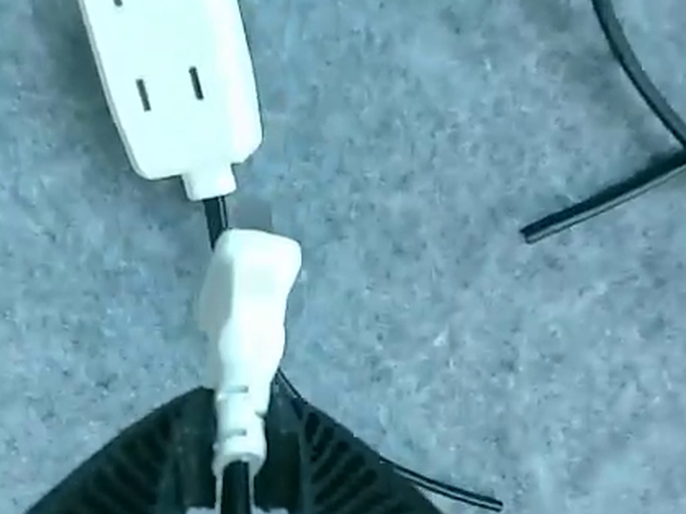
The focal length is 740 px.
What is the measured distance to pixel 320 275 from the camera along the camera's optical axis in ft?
0.62

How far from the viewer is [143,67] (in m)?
0.15

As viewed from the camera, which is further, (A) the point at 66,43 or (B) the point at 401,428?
(B) the point at 401,428

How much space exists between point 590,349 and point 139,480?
138 mm

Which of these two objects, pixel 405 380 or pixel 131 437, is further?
pixel 405 380

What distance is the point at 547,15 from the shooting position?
0.18 metres

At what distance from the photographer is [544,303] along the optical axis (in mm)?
197

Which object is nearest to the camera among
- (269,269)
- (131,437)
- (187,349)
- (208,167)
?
(131,437)

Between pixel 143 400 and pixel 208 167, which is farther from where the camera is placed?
pixel 143 400

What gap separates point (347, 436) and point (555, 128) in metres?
0.10

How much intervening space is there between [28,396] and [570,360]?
0.479ft

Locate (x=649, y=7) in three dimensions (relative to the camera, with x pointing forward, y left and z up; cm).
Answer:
(17.8, -7.0, 5.7)

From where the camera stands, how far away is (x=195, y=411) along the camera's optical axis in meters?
0.12

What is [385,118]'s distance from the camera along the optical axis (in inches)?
7.11

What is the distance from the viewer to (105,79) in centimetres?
15.5

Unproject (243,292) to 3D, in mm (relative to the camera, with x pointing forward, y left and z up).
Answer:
(129, 18, -6)

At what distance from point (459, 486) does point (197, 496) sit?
11.5cm

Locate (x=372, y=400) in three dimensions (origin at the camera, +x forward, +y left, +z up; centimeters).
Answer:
(20.2, -0.8, -3.9)

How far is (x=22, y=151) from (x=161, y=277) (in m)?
0.04

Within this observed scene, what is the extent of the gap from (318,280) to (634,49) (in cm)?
9.3

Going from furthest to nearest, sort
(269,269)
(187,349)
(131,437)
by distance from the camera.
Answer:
(187,349), (269,269), (131,437)

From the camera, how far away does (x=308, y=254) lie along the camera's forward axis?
18.9cm

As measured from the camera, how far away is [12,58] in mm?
170
